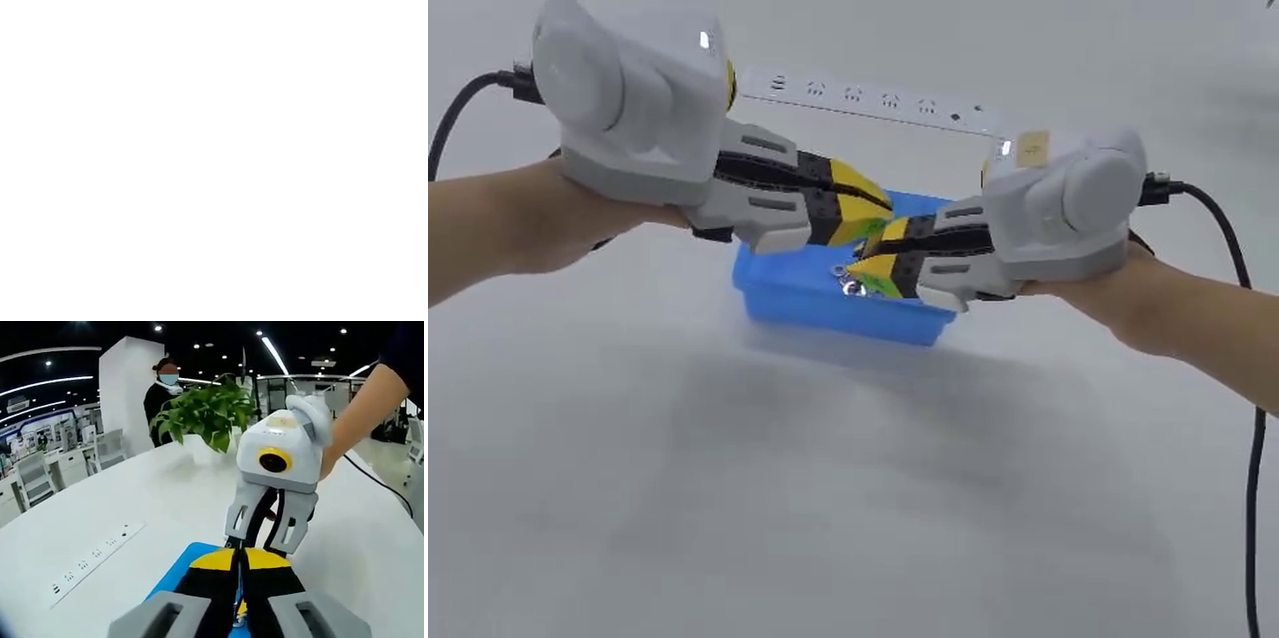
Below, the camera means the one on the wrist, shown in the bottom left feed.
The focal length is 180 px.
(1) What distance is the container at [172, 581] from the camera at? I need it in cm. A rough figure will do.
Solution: about 18 centimeters
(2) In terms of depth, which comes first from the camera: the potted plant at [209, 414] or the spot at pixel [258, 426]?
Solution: the spot at pixel [258, 426]
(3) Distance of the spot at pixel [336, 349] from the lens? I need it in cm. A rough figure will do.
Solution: about 312 centimeters
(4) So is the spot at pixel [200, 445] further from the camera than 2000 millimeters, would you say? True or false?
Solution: false
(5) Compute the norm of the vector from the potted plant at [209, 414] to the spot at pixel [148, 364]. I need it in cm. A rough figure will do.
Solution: about 318 centimeters
